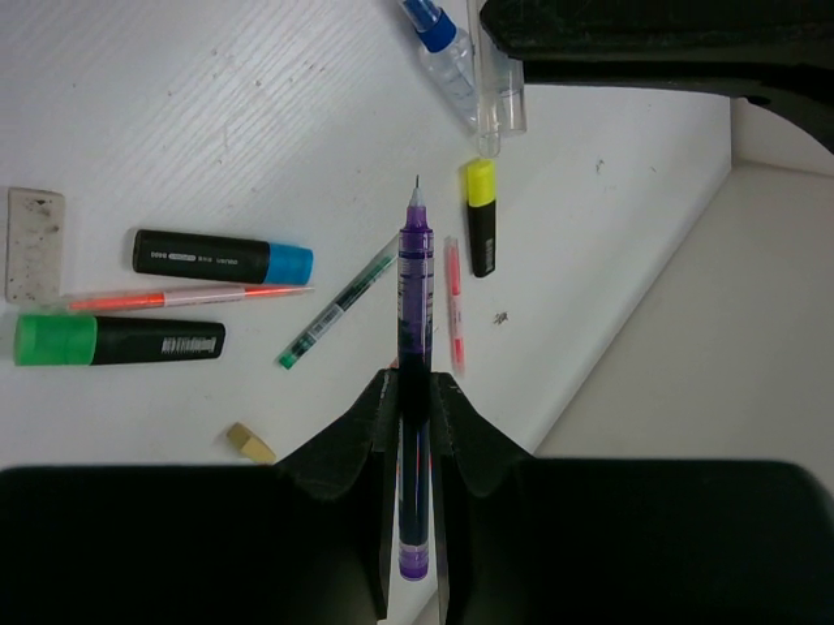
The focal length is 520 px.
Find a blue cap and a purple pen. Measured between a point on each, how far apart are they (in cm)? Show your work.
Blue cap: at (291, 263), depth ~ 32.5 cm
Purple pen: at (415, 293), depth ~ 13.7 cm
Offset in the image plane ~ 8.1 cm
Depth offset = 32.5 - 13.7 = 18.8 cm
Total distance = sqrt(offset in the image plane**2 + depth offset**2) = sqrt(8.1**2 + 18.8**2) = 20.5 cm
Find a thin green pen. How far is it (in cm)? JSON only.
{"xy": [381, 263], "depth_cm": 38.9}
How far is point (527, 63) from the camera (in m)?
0.126
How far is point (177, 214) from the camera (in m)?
0.283
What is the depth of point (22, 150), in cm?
22.8
